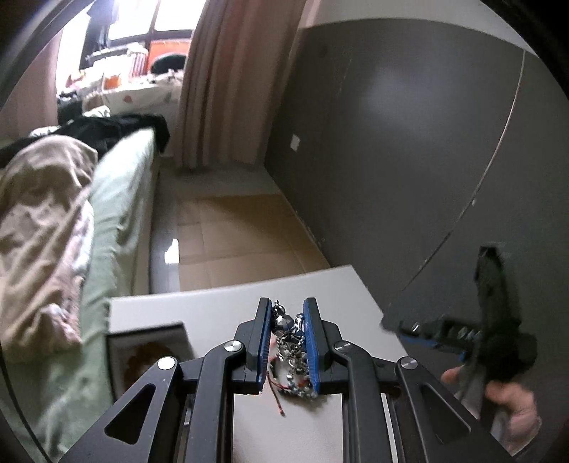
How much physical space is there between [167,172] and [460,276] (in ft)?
5.656

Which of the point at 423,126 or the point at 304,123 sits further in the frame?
the point at 304,123

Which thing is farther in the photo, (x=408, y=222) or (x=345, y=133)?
(x=345, y=133)

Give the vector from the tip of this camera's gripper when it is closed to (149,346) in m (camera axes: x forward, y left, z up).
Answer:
(0.075, 0.164, -0.084)

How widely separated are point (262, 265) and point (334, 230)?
370 millimetres

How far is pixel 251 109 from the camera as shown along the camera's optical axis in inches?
49.33

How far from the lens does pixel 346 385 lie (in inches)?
2.62

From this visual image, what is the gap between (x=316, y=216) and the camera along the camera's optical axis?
44.66 inches

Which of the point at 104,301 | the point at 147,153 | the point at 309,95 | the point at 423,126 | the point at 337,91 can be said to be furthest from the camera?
the point at 309,95

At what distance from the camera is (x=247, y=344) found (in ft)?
0.265

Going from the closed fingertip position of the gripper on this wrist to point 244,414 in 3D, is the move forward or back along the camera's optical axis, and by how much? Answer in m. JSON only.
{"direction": "forward", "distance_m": 0.074}

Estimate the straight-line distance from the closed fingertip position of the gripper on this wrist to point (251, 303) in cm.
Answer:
20.6

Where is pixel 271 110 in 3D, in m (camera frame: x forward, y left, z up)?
(1.326, 0.100, 0.960)

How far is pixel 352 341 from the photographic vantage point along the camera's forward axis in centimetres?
30.9

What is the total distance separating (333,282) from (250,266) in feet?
2.008

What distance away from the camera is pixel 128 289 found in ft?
1.333

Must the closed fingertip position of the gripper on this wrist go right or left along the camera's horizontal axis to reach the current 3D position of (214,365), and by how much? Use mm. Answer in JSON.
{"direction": "left", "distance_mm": 24}

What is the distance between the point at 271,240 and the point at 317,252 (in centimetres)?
24.2

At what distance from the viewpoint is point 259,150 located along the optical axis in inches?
60.15

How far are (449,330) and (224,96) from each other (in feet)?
5.039

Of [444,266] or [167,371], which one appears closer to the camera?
[167,371]

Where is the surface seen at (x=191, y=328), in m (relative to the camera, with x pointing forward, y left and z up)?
(0.268, 0.131, -0.112)

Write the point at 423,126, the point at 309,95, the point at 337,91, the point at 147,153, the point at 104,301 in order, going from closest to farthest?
the point at 104,301 < the point at 423,126 < the point at 147,153 < the point at 337,91 < the point at 309,95

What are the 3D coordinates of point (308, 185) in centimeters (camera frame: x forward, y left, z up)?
(116.5, -12.3, 34.3)

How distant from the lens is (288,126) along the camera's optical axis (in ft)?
4.186

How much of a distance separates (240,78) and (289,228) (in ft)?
3.392

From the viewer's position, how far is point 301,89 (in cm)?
107.8
